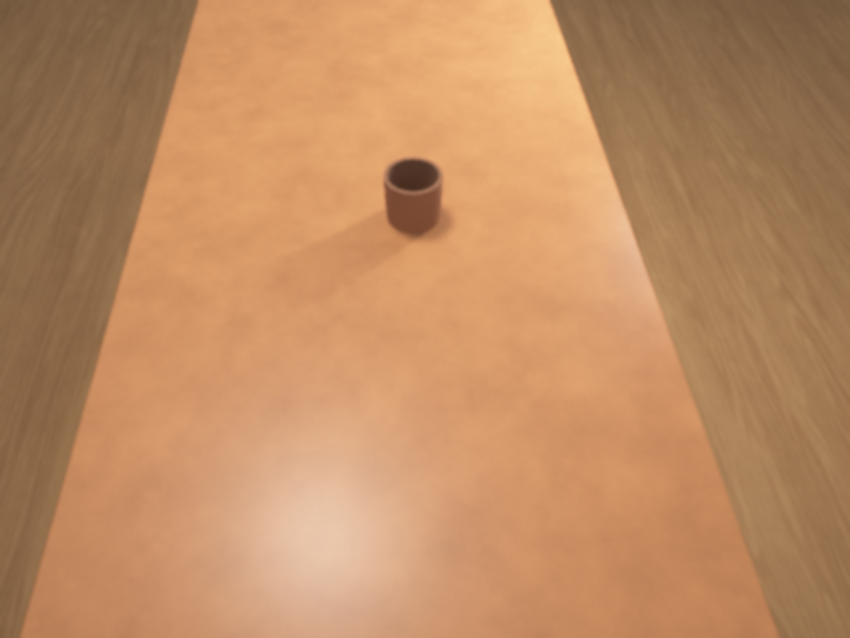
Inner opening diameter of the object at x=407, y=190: 5.7 cm
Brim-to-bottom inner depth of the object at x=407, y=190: 5.1 cm
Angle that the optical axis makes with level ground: 49 degrees
